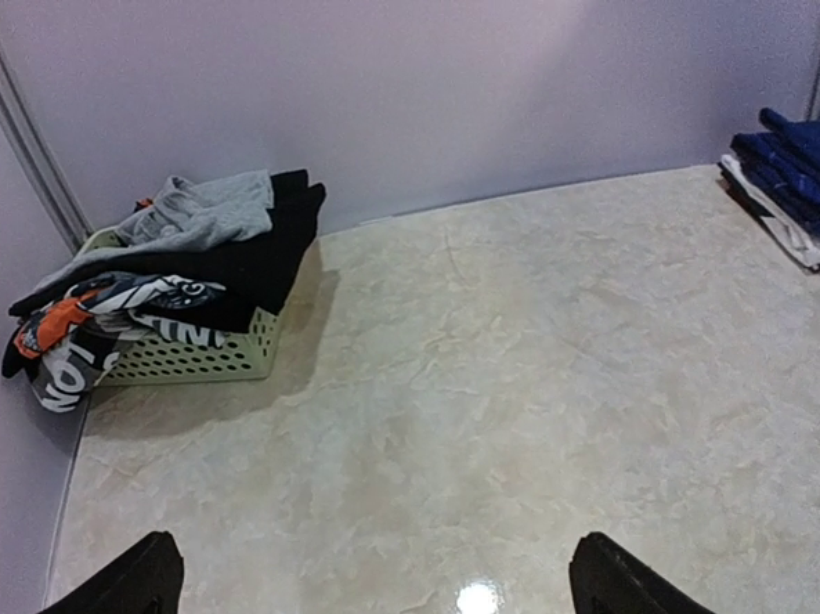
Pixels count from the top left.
> Is the black garment at x=256, y=268 to the gripper's left or to its right?
left
> how far from the pale perforated plastic basket at x=158, y=360 are the gripper tips right now
Roughly is fine.
0.38 meters
> Is the black garment at x=256, y=268 still farther away than 0.5 meters along the line the tool tip is pointing? Write 1 for yes and 0 for no.
0
